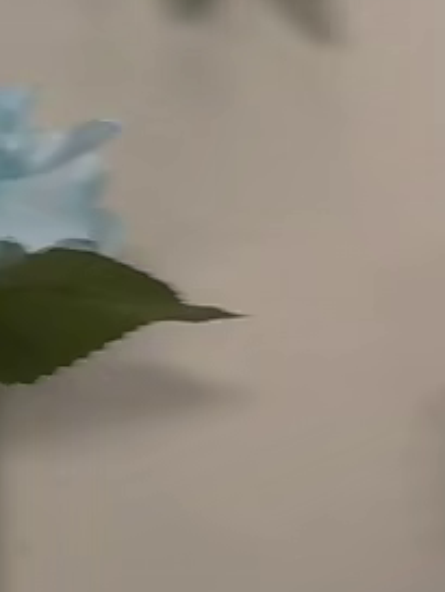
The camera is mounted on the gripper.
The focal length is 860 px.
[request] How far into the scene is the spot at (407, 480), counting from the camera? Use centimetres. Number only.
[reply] 34.1
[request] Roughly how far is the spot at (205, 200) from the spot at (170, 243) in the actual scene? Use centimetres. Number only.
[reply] 2.3
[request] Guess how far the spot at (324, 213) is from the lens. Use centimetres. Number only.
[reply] 34.9
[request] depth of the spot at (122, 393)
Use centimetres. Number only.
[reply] 32.0
